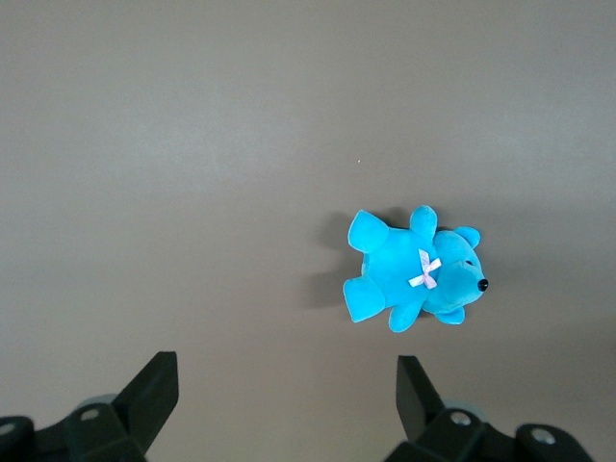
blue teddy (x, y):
(414, 278)
